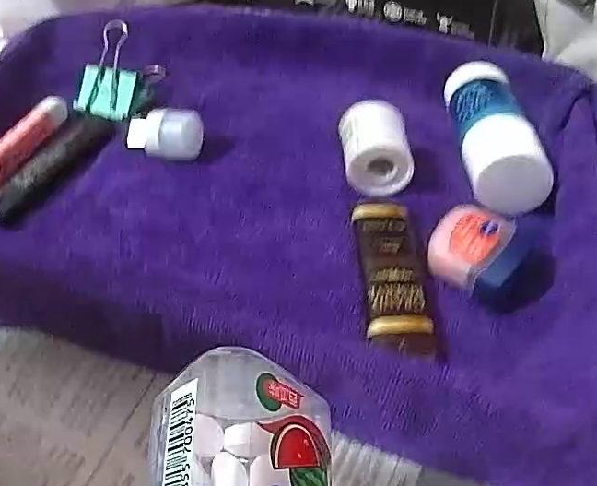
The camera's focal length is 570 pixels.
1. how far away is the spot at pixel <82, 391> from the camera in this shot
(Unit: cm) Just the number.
19.1
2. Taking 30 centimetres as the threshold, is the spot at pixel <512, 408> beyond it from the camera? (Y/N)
N.
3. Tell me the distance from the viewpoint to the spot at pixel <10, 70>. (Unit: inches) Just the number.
12.3
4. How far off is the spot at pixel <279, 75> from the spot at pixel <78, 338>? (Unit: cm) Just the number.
19.2
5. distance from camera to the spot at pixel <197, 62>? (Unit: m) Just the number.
0.328
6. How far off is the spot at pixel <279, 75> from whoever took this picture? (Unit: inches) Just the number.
12.5
